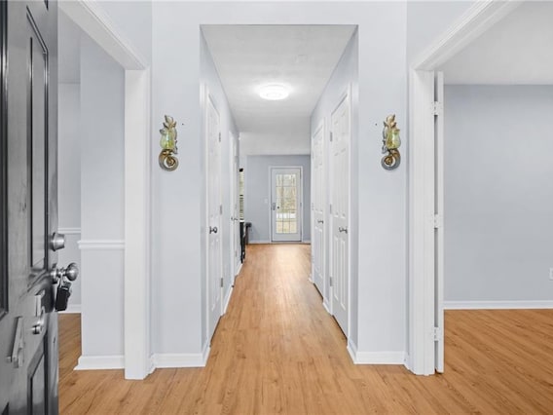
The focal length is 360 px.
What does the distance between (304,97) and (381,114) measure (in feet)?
6.59

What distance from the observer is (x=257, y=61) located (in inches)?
131

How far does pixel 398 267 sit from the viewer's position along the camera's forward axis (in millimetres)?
2637

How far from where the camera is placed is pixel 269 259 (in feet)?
24.3

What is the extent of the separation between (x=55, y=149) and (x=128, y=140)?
4.76ft

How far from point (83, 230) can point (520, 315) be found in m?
4.28

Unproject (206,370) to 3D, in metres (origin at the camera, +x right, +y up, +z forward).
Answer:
(-0.50, -1.16, 2.54)

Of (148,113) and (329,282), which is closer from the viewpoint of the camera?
(148,113)

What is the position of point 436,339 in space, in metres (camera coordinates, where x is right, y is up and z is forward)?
(1.12, -0.92, 2.50)

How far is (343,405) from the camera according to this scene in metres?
2.10

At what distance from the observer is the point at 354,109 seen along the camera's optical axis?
2.75m

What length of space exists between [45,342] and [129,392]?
1520mm

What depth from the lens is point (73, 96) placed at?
388cm

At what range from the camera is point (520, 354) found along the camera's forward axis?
2.82 m

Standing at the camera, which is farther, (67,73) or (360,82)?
(67,73)

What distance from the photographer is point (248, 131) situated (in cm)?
655

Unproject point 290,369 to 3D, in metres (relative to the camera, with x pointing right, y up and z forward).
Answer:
(0.10, -1.16, 2.54)

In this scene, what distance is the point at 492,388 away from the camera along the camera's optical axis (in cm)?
230

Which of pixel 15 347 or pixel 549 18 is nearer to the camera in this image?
pixel 15 347

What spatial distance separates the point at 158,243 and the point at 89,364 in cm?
101

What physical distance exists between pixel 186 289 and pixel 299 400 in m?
1.08

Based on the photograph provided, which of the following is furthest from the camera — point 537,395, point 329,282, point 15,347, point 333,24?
point 329,282

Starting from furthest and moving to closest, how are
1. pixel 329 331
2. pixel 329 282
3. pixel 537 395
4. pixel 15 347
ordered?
pixel 329 282 > pixel 329 331 > pixel 537 395 > pixel 15 347
